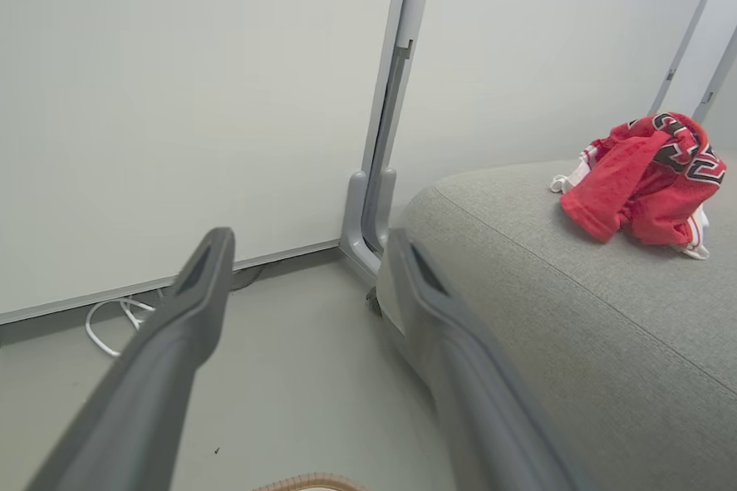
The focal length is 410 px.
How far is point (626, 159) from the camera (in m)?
0.424
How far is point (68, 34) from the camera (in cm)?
48.9
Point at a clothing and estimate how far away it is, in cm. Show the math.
Position in the image: (644, 179)
Endpoints: (577, 166), (715, 190)
Span in the image = √((715 − 577)² + (190 − 166)²) = 140 px
Actual span ≈ 15.4 cm
Depth = focal length × actual span ÷ span in the image = 410 × 15.4 ÷ 140 = 45.1 cm
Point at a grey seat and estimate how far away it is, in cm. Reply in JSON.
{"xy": [685, 360], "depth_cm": 31.9}
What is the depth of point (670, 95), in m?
1.296
